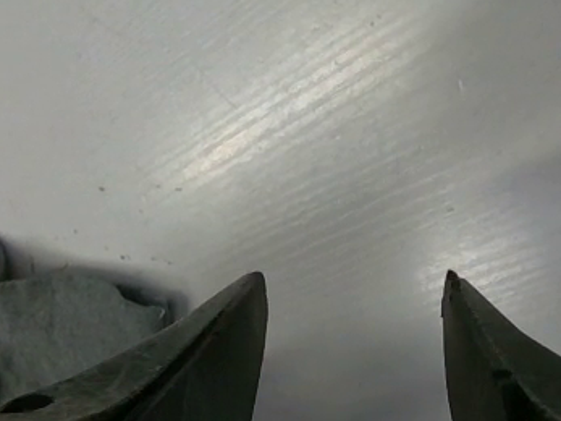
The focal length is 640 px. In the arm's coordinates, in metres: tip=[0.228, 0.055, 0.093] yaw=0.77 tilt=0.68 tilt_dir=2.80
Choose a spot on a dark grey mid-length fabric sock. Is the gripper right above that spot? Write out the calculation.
Dark grey mid-length fabric sock: pixel (4, 337)
Going straight down, the gripper lands at: (445, 201)
Gap right in the image: about -0.217 m
Gap up in the image: about -0.085 m
Image right, in the arm's axes = (cos(yaw), sin(yaw)) = (cos(0.77), sin(0.77)) = (0.718, 0.696)
Image up, in the arm's axes = (-sin(yaw), cos(yaw)) = (-0.696, 0.718)
Move = gap right * image right + gap up * image up = -0.217 * (0.718, 0.696) + (-0.085) * (-0.696, 0.718) = (-0.097, -0.212) m
Target = tip + move = (0.228, 0.055) + (-0.097, -0.212) = (0.131, -0.157) m
Length of the move = sqrt((-0.097)^2 + (-0.212)^2) = 0.233 m
Lined up (within 0.02 m)? 0.233 >= 0.02, so no
